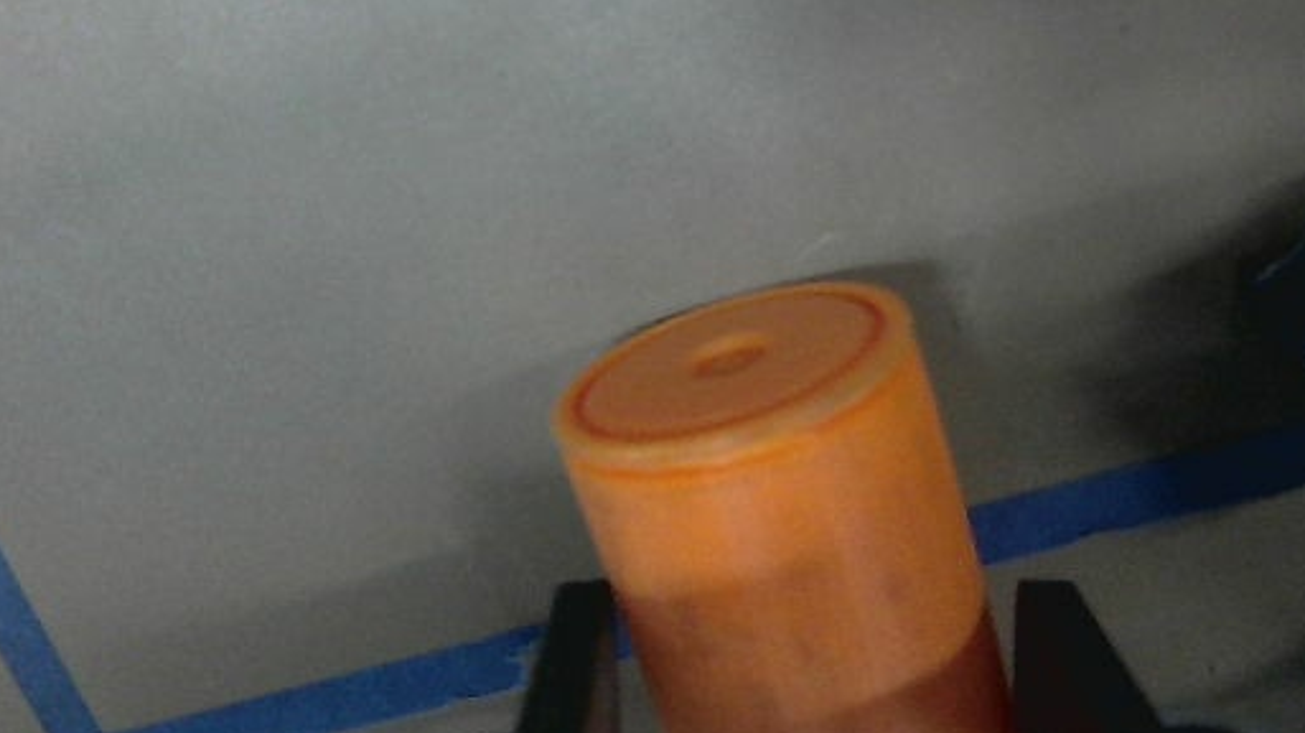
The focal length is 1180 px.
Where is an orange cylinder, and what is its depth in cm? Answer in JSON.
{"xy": [754, 449], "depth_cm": 12.3}
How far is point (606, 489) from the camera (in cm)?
13.2
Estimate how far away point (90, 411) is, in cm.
17.9
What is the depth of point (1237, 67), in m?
0.153
